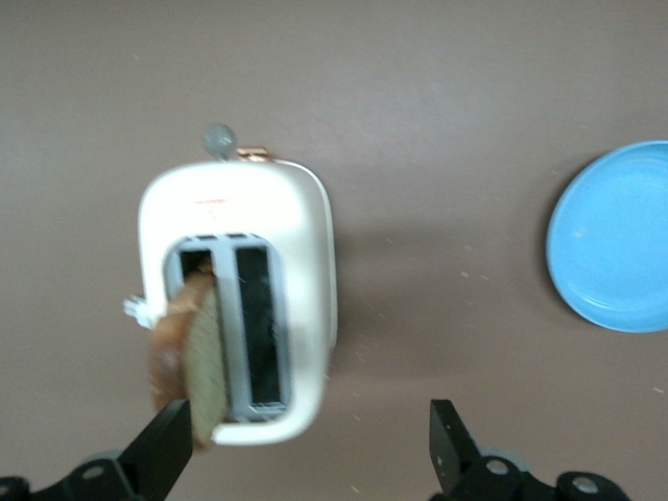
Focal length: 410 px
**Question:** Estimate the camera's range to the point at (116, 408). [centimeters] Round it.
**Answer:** 50

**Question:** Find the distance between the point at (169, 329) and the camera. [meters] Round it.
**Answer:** 0.24

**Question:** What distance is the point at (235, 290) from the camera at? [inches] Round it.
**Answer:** 12

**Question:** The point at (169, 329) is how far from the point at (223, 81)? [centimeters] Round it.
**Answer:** 29

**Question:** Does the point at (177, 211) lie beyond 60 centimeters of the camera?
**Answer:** No.

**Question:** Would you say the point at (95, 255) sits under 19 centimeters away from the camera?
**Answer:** No.

